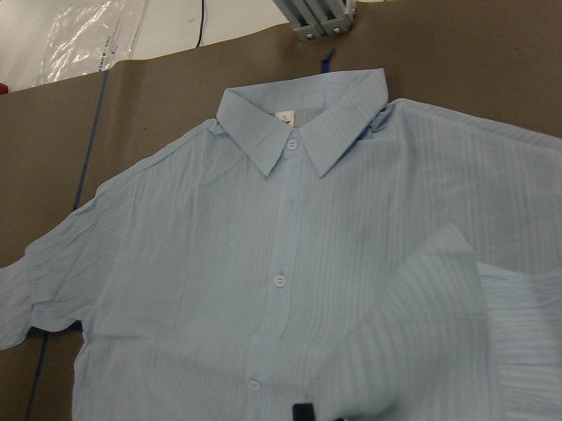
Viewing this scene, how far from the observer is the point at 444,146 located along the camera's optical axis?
0.367 m

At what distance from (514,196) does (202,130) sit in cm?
36.2

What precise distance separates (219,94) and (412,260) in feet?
1.161

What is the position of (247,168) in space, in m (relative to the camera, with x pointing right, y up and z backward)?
(-0.041, 0.047, -0.474)

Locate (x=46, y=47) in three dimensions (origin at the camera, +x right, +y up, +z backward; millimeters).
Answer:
(-582, 401, -1002)

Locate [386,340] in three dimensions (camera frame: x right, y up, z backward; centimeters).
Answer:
(6.4, -8.0, -24.7)

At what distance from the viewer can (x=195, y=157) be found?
0.520 meters

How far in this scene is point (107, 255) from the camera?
555mm

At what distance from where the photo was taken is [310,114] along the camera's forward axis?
1.467 ft

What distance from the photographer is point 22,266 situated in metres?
0.644

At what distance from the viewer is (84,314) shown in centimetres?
54.8

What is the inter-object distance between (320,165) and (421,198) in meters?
0.109

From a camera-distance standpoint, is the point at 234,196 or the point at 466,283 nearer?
the point at 466,283

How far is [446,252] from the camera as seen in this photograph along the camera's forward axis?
282 mm

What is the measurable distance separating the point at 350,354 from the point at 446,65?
29.1 centimetres

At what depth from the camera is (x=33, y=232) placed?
0.656 metres

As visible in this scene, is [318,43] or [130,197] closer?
[318,43]

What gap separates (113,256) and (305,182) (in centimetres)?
29.3

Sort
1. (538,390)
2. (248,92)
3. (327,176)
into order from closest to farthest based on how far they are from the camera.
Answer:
1. (538,390)
2. (327,176)
3. (248,92)

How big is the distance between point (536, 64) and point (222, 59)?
0.362 m

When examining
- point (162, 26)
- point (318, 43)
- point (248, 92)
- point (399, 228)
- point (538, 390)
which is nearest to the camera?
point (538, 390)

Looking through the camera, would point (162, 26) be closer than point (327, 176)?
No

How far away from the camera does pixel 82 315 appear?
1.802 ft
